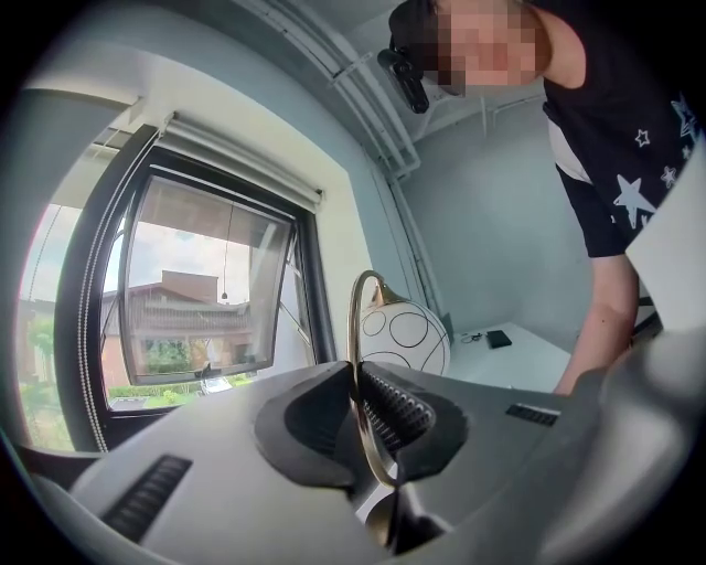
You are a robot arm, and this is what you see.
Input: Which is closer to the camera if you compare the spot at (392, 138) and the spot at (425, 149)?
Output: The spot at (392, 138).
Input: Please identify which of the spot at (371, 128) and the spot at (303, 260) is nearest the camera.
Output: The spot at (303, 260).
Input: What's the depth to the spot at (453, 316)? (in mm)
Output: 1477 mm.
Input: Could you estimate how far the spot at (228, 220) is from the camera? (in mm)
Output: 553 mm.
